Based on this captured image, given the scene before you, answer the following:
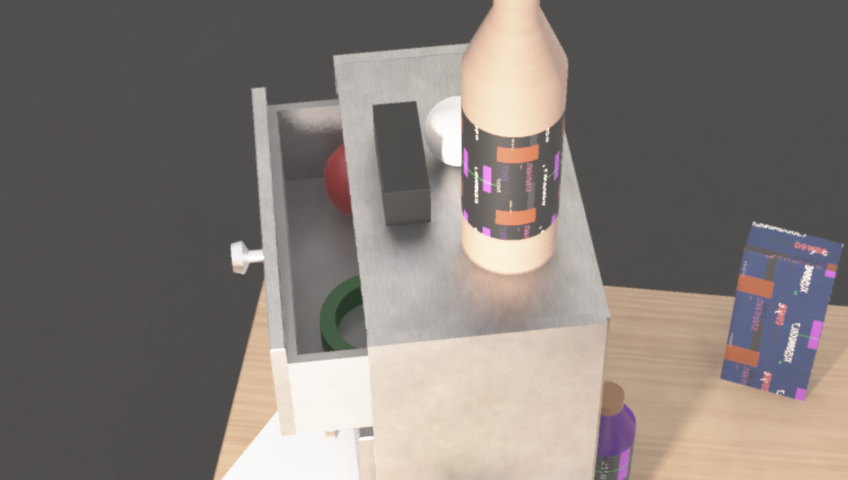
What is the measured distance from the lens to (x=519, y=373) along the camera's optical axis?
4.328 feet

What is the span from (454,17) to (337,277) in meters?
1.763

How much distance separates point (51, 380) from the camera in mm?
2623

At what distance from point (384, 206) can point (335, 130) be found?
0.655 ft

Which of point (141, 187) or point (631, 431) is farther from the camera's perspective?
point (141, 187)

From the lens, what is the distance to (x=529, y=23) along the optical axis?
116.1 centimetres

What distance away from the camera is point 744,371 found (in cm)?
171.5

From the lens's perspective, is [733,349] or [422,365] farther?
[733,349]

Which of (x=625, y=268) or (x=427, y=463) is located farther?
(x=625, y=268)

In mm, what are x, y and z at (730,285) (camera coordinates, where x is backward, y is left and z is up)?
(-2729, -494, -73)

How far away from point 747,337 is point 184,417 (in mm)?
1139

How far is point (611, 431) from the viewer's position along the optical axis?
1558 mm

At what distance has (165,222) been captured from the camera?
2.843 metres

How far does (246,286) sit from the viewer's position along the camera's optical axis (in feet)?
9.005

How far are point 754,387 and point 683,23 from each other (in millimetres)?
1544

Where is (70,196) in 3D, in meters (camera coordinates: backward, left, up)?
(-2.887, 0.602, 0.074)

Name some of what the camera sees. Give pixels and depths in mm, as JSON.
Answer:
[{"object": "box", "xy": [779, 310], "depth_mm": 1632}]

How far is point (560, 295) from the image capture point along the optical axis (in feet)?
4.281
